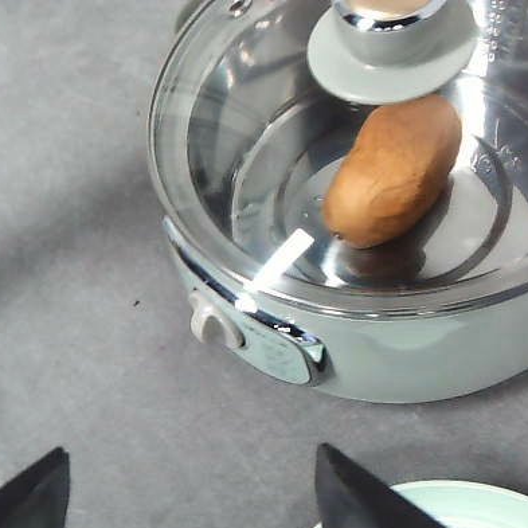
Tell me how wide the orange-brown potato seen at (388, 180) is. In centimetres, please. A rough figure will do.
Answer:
about 5 cm
